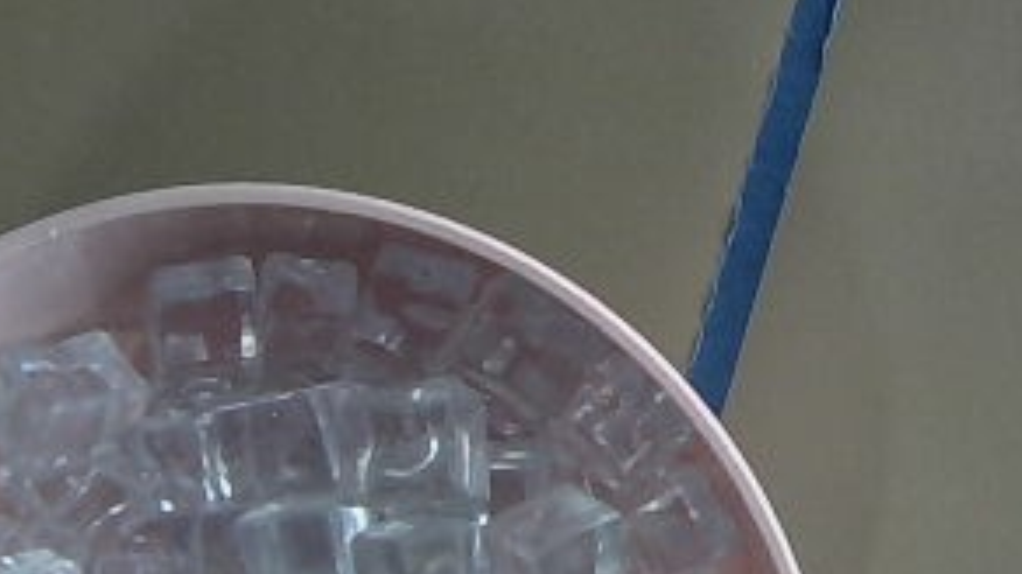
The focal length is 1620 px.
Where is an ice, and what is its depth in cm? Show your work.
Pixel: (558, 547)
Endpoints: (496, 569), (625, 561)
Apparent span = sqrt((625 - 496)^2 + (569 - 561)^2) = 129 px
Real span ≈ 2.5 cm
Distance = focal length * real span / apparent span = 1620 * 2.5 / 129 = 31.4 cm
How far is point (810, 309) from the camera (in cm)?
37.0
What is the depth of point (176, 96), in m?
0.375
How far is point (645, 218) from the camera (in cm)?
37.1
